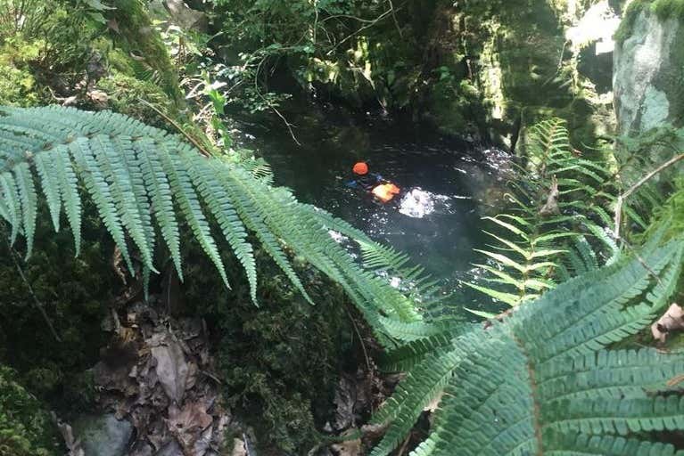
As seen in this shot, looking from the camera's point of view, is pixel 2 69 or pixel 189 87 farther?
pixel 189 87

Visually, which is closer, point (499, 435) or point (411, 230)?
point (499, 435)

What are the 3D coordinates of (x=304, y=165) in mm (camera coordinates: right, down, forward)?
(-499, -838, 6836)

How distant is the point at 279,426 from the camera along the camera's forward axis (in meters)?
1.57

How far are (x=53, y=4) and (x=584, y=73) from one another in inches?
234

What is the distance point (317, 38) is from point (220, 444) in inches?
295

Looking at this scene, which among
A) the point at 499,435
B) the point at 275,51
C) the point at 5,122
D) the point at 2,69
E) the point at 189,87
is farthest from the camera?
the point at 275,51

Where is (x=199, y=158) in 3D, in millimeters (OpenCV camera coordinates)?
(-453, -222, 1630)

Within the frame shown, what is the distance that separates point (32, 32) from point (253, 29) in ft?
18.3

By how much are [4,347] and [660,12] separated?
5.35 m

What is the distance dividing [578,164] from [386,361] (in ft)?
4.82

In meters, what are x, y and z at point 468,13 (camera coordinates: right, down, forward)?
(1.80, -3.05, 7.29)

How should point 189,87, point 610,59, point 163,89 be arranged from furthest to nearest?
point 610,59 > point 189,87 > point 163,89

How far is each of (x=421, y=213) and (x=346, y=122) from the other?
9.13ft

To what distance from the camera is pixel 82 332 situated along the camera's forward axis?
1.65 meters

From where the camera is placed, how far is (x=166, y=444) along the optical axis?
5.10 feet

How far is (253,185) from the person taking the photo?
165cm

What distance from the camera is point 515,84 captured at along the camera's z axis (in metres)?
6.80

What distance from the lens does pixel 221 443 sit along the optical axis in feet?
5.09

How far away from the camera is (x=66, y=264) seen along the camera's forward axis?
1662mm

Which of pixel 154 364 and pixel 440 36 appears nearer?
pixel 154 364

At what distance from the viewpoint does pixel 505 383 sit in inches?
39.6

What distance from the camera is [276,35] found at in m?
7.89
